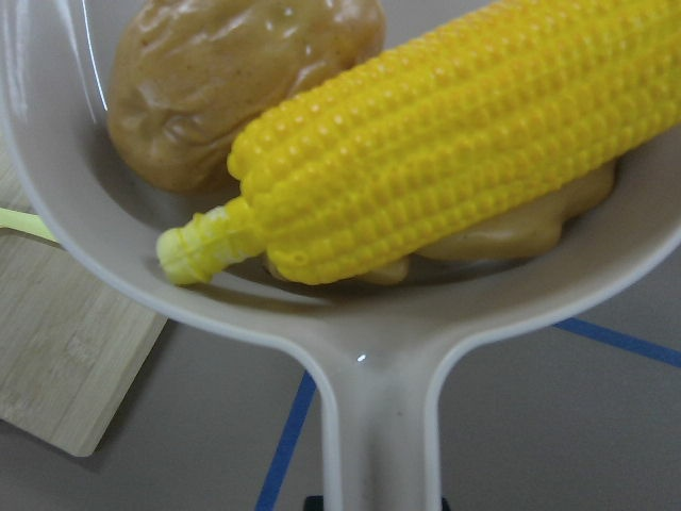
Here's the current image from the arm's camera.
Tell me how far into the scene the spot at pixel (466, 465) sits, measured from the camera. In cm, please. A rough figure will do. Just the number.

29

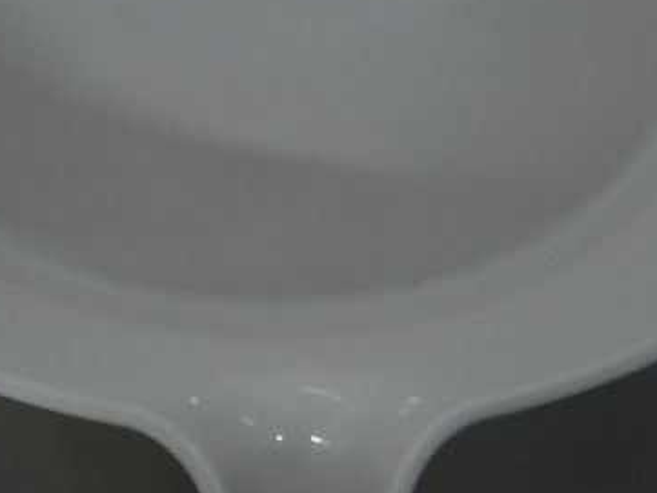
Tell me how far into the scene the spot at pixel (561, 464) sits, measured from the camera. In cm, please. A rough figure will do. Just the number.

26

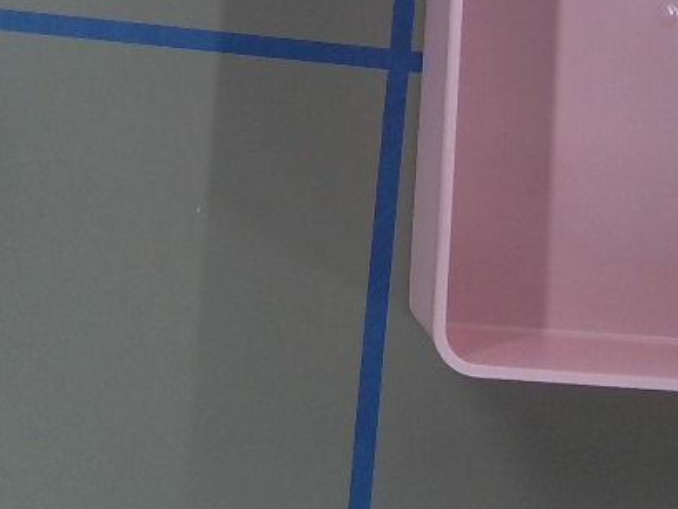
Tell me how far into the scene the spot at pixel (602, 72) sits, measured from the camera. In cm, please. A rough figure will do. Just the number.

36

